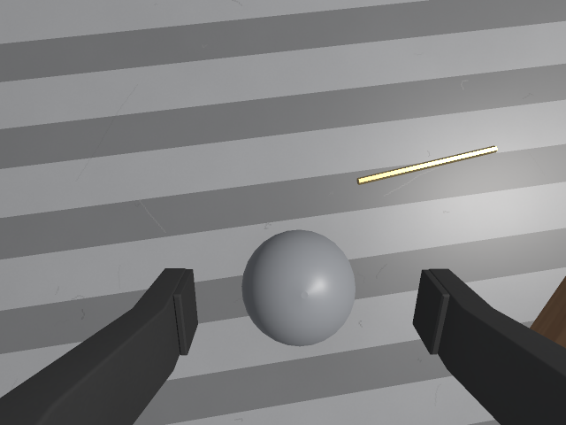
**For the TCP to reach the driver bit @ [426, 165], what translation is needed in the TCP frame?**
Estimate: 5.9 centimeters to the right, 3.3 centimeters up and 5.4 centimeters forward.

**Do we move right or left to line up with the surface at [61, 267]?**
Left, judging by the image.

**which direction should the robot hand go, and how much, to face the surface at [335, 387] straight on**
That's 1.5 centimeters to the right and 5.7 centimeters down.

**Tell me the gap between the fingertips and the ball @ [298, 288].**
Around 0.8 centimeters, I'd say.

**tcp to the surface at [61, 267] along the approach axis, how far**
Estimated 3.3 centimeters.

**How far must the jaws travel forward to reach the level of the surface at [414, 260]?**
About 3.9 centimeters along the axis.

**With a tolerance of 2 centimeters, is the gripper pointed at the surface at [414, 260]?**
No

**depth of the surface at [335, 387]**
14.6 centimeters or so.

